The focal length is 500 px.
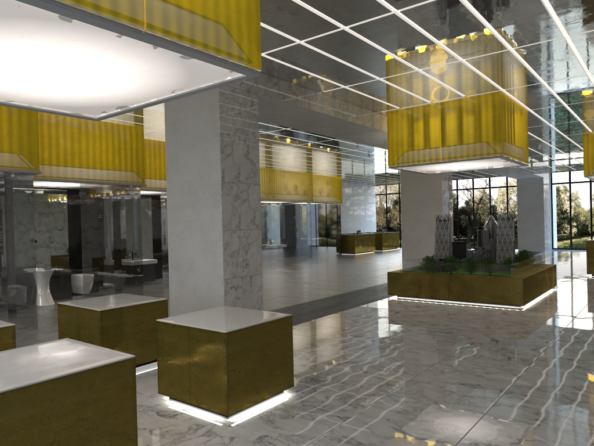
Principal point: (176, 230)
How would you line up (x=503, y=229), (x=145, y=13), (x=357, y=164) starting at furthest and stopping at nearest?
1. (x=357, y=164)
2. (x=503, y=229)
3. (x=145, y=13)

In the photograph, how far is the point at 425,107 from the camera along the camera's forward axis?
1469 centimetres

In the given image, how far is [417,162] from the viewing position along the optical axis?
1489cm

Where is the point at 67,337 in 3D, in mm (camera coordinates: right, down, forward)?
(-1926, 1871, 8704)

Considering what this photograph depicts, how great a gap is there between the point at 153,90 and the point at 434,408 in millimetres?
5482

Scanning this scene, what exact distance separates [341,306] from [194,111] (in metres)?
7.61

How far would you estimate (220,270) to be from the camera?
10.2 meters

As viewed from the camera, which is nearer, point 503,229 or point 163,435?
point 163,435

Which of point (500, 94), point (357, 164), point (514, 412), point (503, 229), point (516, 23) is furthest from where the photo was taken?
point (357, 164)

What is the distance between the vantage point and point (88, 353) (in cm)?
524

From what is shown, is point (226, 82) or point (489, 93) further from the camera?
point (489, 93)

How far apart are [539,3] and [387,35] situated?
7.45 feet

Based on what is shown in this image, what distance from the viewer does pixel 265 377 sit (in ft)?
22.1

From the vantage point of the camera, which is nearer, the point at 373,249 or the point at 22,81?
the point at 22,81

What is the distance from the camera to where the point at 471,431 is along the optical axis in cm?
580

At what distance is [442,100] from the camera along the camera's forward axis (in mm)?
14172

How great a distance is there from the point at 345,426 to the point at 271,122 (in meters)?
9.75

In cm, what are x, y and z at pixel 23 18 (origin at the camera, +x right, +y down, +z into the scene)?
(-121, -168, 393)

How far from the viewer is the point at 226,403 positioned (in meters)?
6.17

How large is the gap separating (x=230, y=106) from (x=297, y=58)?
1717mm

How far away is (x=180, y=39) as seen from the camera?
15.1 ft

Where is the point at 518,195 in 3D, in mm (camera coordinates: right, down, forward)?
(25395, -2608, 36791)

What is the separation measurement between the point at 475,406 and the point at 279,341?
105 inches
